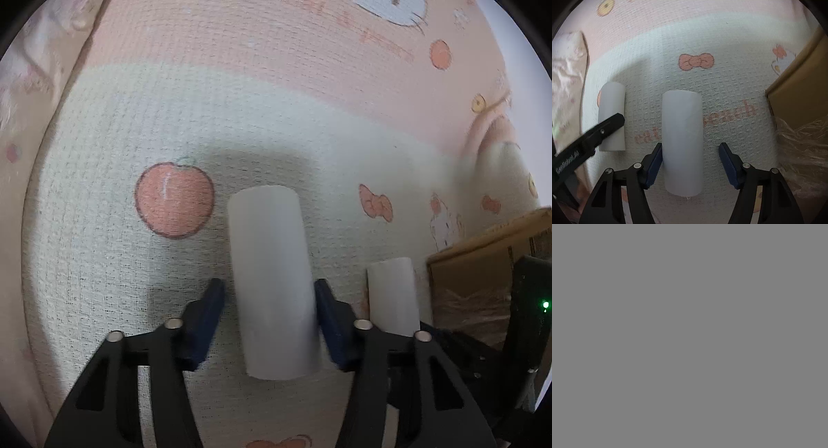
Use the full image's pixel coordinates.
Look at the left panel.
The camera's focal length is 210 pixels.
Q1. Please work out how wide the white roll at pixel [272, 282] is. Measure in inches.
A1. 1.6 in

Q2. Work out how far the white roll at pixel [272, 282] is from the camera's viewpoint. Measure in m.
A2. 0.097 m

